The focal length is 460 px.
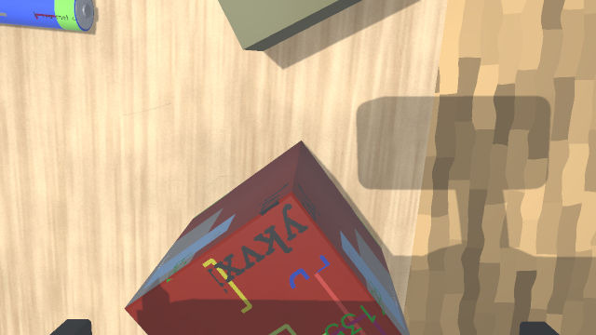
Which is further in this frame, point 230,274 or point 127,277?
point 127,277

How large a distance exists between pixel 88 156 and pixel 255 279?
0.134 metres

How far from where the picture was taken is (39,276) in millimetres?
252

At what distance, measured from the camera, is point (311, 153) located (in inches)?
9.02

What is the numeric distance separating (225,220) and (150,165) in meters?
0.081

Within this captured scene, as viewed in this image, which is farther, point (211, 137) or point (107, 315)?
point (107, 315)

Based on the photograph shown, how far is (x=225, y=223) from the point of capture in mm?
166

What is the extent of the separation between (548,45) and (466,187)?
3.00 inches

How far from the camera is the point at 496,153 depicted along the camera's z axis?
0.226 meters

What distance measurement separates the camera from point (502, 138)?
0.224m

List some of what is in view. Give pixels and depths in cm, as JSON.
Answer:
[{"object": "battery", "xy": [48, 13], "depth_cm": 20.1}, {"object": "box", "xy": [273, 263], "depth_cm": 14.6}]

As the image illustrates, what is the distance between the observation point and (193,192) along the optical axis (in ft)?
0.776

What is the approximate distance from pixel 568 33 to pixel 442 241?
0.115 meters

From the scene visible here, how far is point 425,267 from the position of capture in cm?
24.2

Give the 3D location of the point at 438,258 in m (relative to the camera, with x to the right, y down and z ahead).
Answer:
(0.074, 0.048, 0.240)

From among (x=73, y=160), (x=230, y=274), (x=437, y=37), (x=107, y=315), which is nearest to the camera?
(x=230, y=274)

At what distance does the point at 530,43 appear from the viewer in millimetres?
213

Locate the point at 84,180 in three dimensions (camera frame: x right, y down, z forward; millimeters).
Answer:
(-111, 7, 238)
